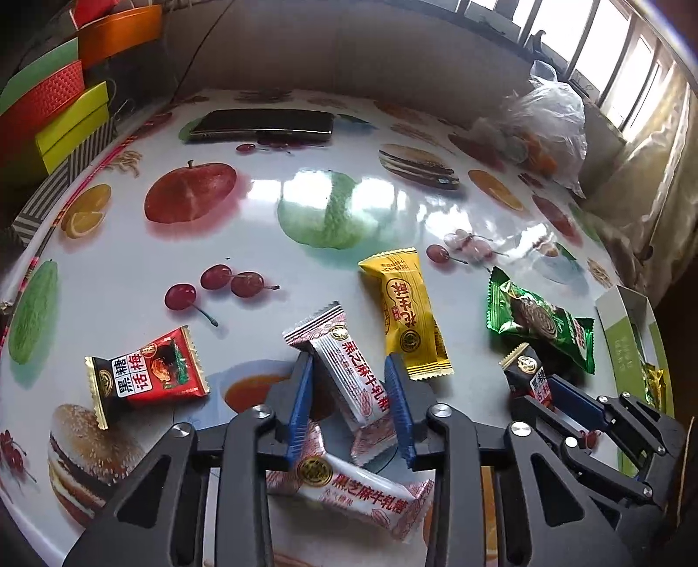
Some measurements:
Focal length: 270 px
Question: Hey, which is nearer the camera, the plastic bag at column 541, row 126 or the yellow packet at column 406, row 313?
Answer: the yellow packet

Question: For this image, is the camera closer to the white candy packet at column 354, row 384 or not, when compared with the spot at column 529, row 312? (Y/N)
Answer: Y

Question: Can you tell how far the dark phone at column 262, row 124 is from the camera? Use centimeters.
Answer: 23.9 centimeters

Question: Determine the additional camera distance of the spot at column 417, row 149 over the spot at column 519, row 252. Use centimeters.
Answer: 6.5 centimeters

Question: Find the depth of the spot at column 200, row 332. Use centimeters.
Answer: 12.6 centimeters

